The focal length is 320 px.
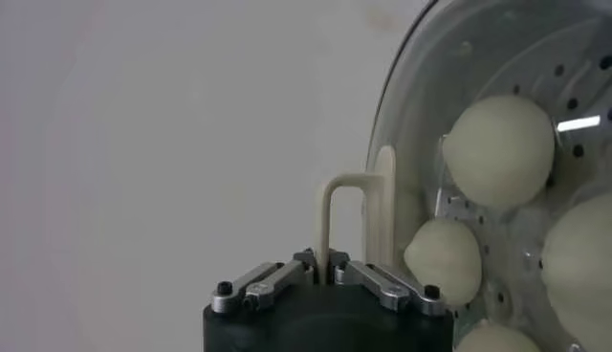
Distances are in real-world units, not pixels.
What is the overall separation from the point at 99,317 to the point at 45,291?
0.105m

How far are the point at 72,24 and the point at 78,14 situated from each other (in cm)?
2.1

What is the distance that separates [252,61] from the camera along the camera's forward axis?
21.71 inches

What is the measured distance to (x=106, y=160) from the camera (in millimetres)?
549

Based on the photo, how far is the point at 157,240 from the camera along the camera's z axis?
54.1 centimetres

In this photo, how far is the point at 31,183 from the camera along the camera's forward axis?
1.789 feet

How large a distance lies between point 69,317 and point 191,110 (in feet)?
1.353

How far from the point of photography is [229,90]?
55.1 centimetres

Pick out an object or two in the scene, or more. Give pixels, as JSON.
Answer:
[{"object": "cover", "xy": [497, 172]}]

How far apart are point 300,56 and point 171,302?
480mm

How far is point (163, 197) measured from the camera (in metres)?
0.545

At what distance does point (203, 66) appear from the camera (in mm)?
554

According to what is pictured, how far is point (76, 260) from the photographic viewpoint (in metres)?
0.541

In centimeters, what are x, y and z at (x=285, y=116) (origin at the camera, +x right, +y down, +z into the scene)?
(-3.6, -11.3, 55.0)

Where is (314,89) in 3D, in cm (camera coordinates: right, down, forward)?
(1.4, -16.0, 55.3)
